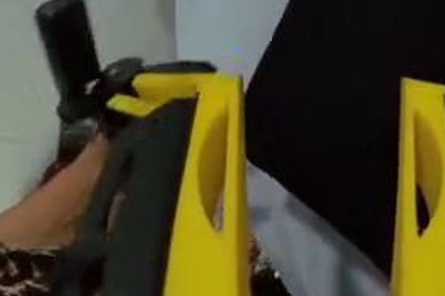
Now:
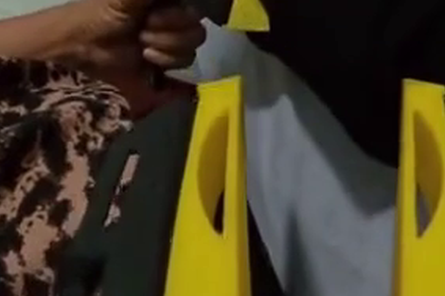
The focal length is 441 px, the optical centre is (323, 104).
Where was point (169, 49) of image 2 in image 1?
hidden
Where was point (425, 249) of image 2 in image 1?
on the gripper
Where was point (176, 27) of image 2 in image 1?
hidden
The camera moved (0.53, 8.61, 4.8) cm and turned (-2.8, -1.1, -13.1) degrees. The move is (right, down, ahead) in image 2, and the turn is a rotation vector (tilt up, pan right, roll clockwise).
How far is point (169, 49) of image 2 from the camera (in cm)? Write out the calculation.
Match in image 1: hidden, so can't triangulate
Depth ~ 37.5 cm
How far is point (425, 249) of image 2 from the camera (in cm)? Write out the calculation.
Match in image 1: it moves with the camera, so can't triangulate
Depth ~ 7.6 cm
